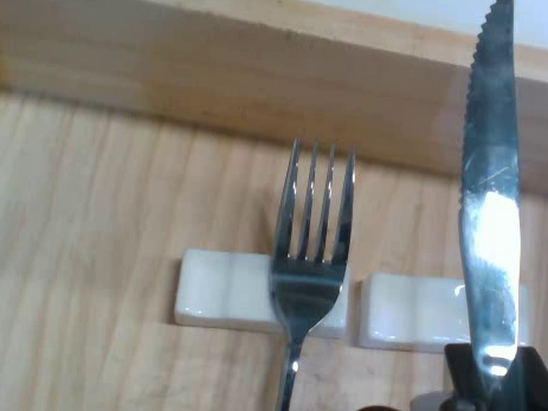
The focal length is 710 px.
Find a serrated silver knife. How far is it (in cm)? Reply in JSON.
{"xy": [489, 213], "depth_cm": 17.1}
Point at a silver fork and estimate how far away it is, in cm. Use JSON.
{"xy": [305, 282], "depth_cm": 31.3}
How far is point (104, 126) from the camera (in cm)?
35.4
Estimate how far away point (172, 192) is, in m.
0.347
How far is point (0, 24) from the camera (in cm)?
30.9
